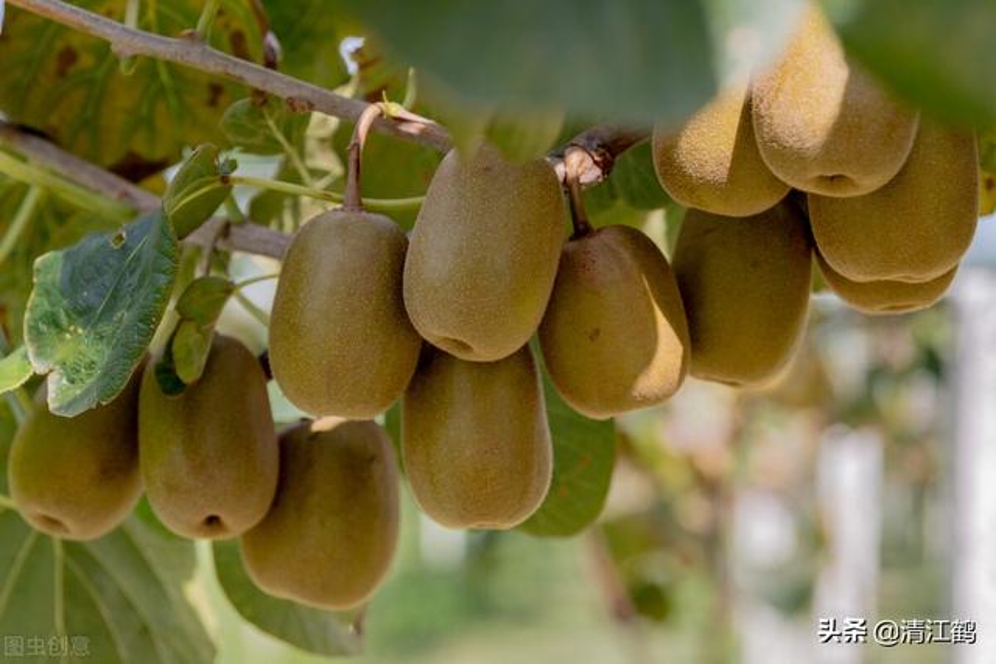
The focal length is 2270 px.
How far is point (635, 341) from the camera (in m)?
0.726
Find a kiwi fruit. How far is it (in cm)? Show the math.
Position in the image: (484, 254)
Edge pixels: (461, 358), (506, 160)
Size in pixels = √((506 − 461)² + (358 − 160)²) = 203 px
Real size ≈ 6.3 cm
Distance from the camera = focal length × real size ÷ size in pixels = 2270 × 6.3 ÷ 203 = 70.4 cm
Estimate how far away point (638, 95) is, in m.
0.514
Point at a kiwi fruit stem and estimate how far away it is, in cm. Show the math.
Position in the image: (358, 156)
Edge pixels: (347, 209), (371, 104)
Size in pixels = √((371 − 347)² + (209 − 104)²) = 108 px
Real size ≈ 3.6 cm
Distance from the camera = focal length × real size ÷ size in pixels = 2270 × 3.6 ÷ 108 = 75.7 cm
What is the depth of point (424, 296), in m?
0.704
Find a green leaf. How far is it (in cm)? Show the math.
Position in the image: (98, 310)
Edge pixels: (49, 406), (153, 212)
Size in pixels = √((153 − 49)² + (406 − 212)²) = 220 px
Real size ≈ 7.3 cm
Distance from the camera = focal length × real size ÷ size in pixels = 2270 × 7.3 ÷ 220 = 75.3 cm
